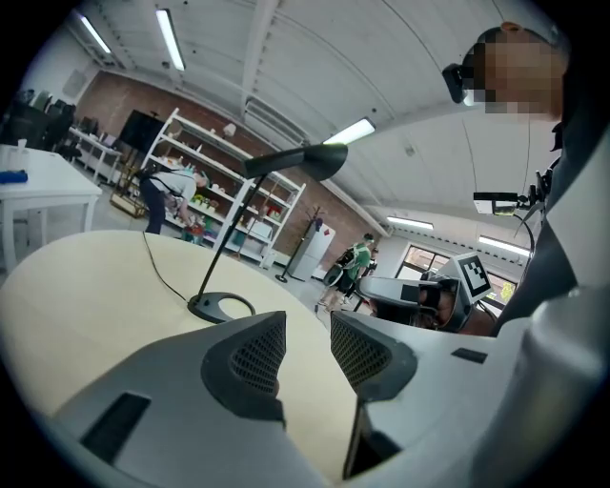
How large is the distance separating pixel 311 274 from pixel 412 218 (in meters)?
3.116

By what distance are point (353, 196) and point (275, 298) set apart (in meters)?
4.320

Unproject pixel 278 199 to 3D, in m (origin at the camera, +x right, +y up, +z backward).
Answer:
(-0.550, 0.873, -2.747)

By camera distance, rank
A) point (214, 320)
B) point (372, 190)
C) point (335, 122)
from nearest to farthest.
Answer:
point (214, 320), point (335, 122), point (372, 190)

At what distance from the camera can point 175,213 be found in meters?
2.071

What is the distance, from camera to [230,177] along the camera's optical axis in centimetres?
267.6

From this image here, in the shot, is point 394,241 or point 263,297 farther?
point 394,241

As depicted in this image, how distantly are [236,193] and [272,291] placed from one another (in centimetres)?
242.9

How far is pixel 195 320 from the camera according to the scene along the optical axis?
288mm

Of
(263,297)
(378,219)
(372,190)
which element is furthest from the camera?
(378,219)

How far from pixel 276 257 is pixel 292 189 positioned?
1.785 metres

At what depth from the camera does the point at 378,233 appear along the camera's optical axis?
5.104 metres

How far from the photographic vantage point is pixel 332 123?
6.252 ft

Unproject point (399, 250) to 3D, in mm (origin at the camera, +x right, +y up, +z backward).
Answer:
(3225, -229, -4453)

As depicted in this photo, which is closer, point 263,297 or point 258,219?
point 263,297

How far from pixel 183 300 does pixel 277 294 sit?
42.8 centimetres

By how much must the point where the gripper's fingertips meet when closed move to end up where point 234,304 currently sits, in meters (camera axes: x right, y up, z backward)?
(-0.253, -0.156, -0.331)

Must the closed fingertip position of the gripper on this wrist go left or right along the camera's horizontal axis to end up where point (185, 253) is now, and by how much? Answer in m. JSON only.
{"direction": "left", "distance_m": 0.561}

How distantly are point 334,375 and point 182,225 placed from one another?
3030 millimetres

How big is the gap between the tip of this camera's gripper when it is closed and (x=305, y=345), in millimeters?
432

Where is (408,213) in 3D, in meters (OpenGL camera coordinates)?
(2.630, 0.792, -3.214)

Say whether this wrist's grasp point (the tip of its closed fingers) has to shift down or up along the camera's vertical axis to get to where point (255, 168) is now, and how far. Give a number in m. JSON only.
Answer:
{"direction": "up", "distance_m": 0.228}

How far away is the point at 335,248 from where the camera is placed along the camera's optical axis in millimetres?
4449

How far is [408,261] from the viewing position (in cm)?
422.7

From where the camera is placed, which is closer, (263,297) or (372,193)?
(263,297)

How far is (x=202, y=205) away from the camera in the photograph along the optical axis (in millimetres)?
2365

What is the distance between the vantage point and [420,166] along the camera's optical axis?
1705 mm
